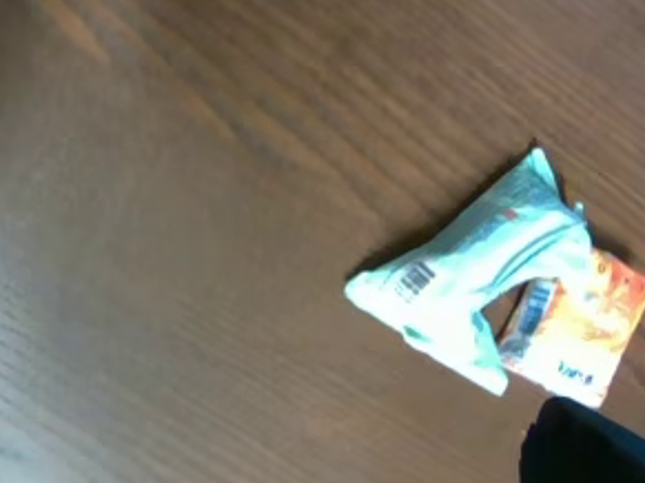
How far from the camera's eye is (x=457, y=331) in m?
0.36

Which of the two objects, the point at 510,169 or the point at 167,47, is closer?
the point at 167,47

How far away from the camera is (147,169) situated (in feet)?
1.12

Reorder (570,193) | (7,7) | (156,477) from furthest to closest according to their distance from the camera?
(570,193)
(156,477)
(7,7)

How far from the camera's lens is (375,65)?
37.8 cm

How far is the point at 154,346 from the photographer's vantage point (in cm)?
35.0

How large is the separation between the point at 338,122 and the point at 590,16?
0.16m

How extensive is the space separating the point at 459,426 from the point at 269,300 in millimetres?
127

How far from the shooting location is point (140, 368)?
0.35 metres

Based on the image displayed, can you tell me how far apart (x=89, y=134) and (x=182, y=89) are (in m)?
0.05

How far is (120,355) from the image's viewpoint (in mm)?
345

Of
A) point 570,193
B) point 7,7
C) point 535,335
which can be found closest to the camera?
point 7,7

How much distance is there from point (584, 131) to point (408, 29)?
0.378ft

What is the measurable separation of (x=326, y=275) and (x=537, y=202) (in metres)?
0.11

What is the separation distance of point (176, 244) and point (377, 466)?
0.16 m

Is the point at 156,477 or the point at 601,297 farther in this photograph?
the point at 601,297

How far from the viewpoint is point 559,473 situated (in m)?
0.10

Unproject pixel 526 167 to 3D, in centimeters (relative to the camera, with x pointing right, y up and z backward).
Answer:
(10.3, 4.0, -40.0)

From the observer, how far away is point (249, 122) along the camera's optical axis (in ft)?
1.17

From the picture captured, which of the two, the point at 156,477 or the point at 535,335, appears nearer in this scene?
the point at 156,477

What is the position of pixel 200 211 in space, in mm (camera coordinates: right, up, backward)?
(-61, 15, -352)

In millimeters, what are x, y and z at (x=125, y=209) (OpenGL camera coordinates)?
(-96, 15, -339)

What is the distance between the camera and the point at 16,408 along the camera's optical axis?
0.33 m
